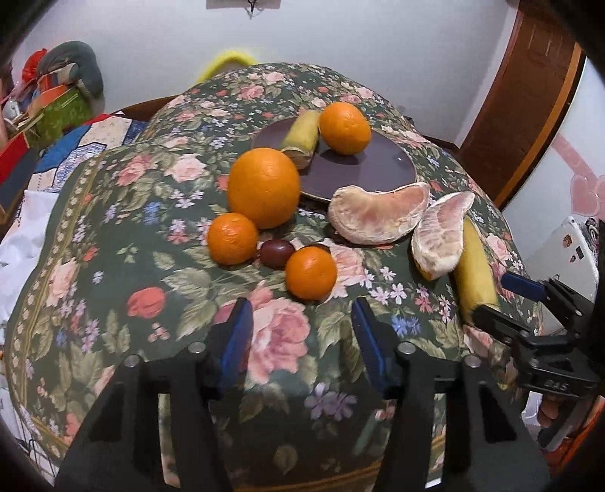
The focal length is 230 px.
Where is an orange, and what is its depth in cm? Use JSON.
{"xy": [263, 190], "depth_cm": 15.5}
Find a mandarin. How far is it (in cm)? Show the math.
Pixel: (231, 238)
Opposite edges: (229, 264), (235, 213)
Span in pixels = √((235 − 229)² + (264 − 213)²) = 51 px
Physical span ≈ 3.5 cm
Distance = focal length × physical span ÷ span in pixels = 230 × 3.5 ÷ 51 = 15.8 cm
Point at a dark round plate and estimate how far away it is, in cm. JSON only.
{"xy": [383, 168], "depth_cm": 26.4}
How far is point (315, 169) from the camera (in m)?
0.25
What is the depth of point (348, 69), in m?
1.21
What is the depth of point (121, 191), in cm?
18.2
